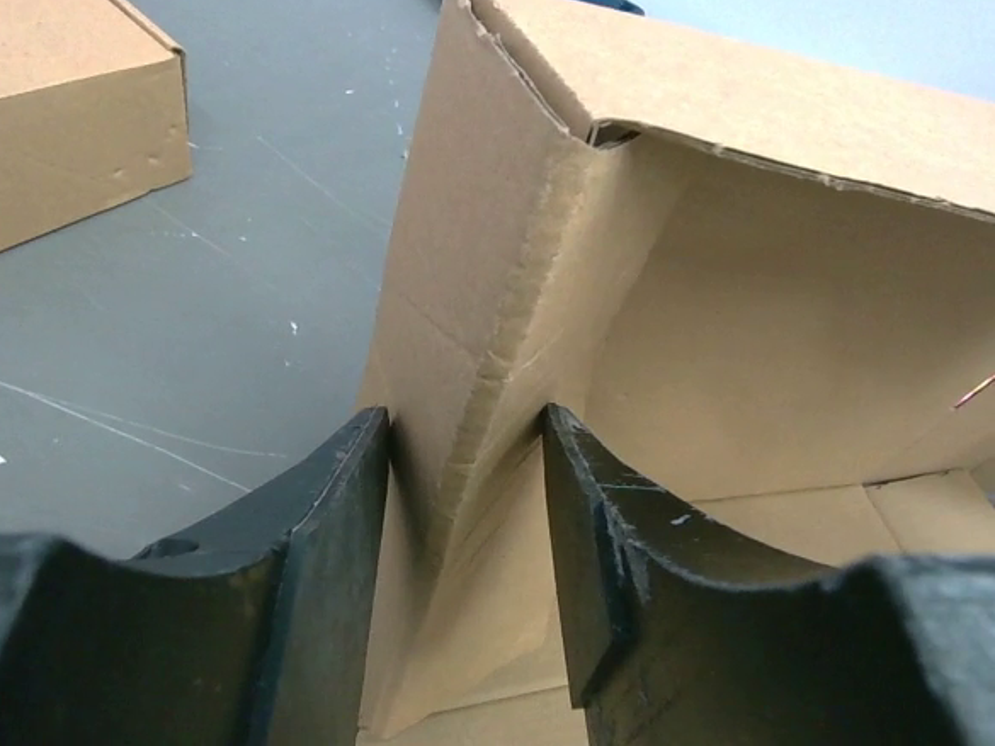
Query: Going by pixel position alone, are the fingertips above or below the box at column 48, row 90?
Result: below
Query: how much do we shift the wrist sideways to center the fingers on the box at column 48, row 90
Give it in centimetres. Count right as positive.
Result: -15.1
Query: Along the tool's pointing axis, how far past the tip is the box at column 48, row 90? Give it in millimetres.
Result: 139
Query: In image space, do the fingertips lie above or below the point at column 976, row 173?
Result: below
